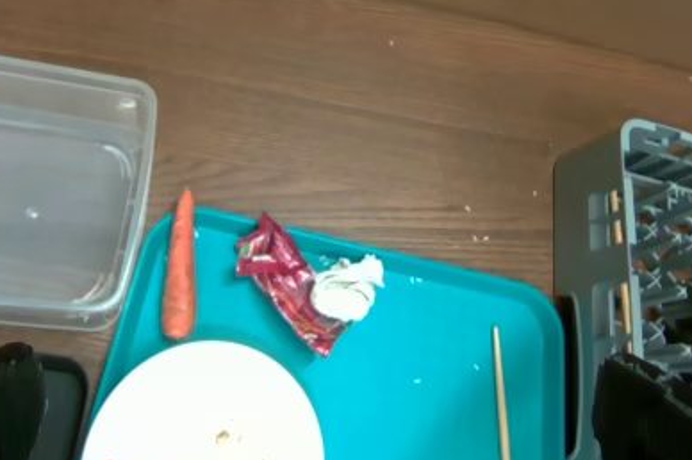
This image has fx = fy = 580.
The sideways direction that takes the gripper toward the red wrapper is left.
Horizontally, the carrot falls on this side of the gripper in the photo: left
